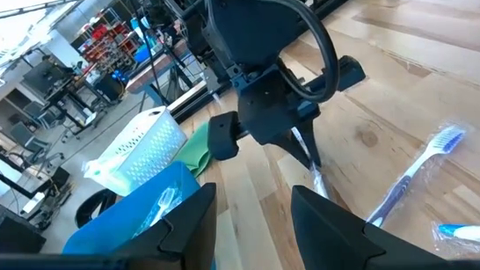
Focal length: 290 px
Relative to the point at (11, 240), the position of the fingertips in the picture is higher.
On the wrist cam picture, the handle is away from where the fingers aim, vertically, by 8.6 centimetres down.
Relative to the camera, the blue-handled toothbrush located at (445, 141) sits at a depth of 26.5 centimetres.
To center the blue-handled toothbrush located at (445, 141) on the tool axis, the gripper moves 19.2 centimetres to the right and 2.5 centimetres down.
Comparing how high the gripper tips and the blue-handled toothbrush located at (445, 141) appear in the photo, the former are lower.
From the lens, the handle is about 25.7 centimetres away.
